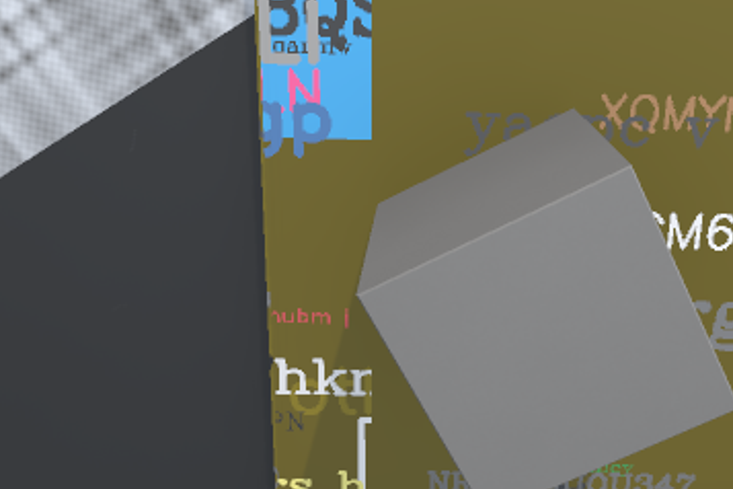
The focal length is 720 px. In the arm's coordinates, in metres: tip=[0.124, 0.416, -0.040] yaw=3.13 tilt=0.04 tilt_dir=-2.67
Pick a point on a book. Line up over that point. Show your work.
Book: at (460, 68)
Spot straight below the gripper: (414, 313)
Offset right in the image ≈ 0.010 m
Offset up in the image ≈ 0.033 m
Image right, in the arm's axes = (cos(yaw), sin(yaw)) = (cos(3.13), sin(3.13)) = (-1.000, 0.012)
Image up, in the arm's axes = (-sin(yaw), cos(yaw)) = (-0.012, -1.000)
Move = offset right × image right + offset up × image up = 0.010 × (-1.000, 0.012) + 0.033 × (-0.012, -1.000) = (-0.010, -0.033) m
Target = tip + move = (0.124, 0.416) + (-0.010, -0.033) = (0.114, 0.383) m
Length of the move = √((-0.010)² + (-0.033)²) = 0.034 m
Already lined up (within 0.02 m)? 0.034 ≥ 0.02, so no
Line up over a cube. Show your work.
Cube: at (538, 313)
Spot straight below the gripper: (414, 313)
Offset right in the image ≈ 0.020 m
Offset up in the image ≈ -0.001 m
Image right, in the arm's axes = (cos(yaw), sin(yaw)) = (cos(3.13), sin(3.13)) = (-1.000, 0.012)
Image up, in the arm's axes = (-sin(yaw), cos(yaw)) = (-0.012, -1.000)
Move = offset right × image right + offset up × image up = 0.020 × (-1.000, 0.012) + (-0.001) × (-0.012, -1.000) = (-0.020, 0.001) m
Target = tip + move = (0.124, 0.416) + (-0.020, 0.001) = (0.104, 0.417) m
Length of the move = √((-0.020)² + 0.001²) = 0.02002 m
Already lined up (within 0.02 m)? 0.02002 ≥ 0.02, so no
